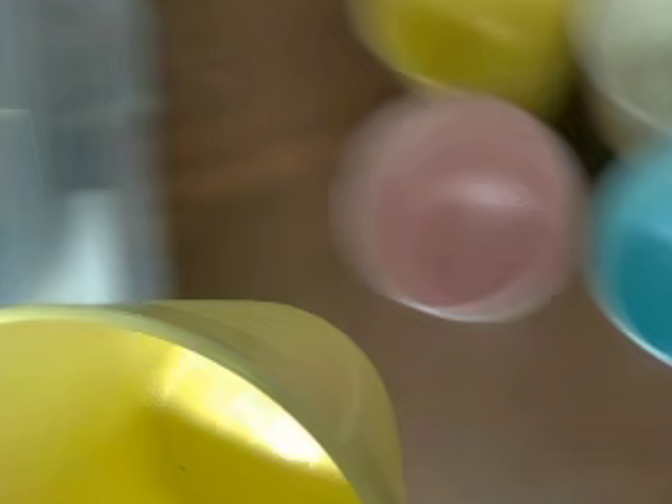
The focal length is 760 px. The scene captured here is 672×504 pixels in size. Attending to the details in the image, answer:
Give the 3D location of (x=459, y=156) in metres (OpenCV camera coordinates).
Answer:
(0.042, -0.032, 0.256)

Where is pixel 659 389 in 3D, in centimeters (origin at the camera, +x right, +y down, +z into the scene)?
(13.3, 5.6, 29.8)

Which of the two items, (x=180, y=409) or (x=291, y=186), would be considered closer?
(x=180, y=409)

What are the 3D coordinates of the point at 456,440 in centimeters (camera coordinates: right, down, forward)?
(5.2, 8.1, 31.7)

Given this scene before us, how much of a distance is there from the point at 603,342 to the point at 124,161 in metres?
0.242

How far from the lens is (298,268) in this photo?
0.354 m

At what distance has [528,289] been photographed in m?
0.240

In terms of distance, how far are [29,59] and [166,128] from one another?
0.351 feet

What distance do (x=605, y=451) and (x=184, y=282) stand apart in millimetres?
207

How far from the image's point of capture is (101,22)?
362mm

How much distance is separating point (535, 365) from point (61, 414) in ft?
0.721

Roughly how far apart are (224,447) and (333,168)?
0.211 m

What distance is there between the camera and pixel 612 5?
0.850 feet

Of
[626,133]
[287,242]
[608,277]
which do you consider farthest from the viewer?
[287,242]

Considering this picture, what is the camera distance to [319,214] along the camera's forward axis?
35.6 centimetres

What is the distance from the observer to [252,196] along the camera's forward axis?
36.8 centimetres

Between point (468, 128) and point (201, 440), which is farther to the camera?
point (468, 128)

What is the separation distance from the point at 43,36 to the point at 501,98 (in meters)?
0.174

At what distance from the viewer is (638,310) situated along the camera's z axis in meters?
0.229

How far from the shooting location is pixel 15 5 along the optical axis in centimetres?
28.1

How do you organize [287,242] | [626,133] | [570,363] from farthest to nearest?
[287,242] → [570,363] → [626,133]

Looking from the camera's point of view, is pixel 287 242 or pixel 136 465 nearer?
pixel 136 465

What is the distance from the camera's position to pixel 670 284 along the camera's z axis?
0.756ft
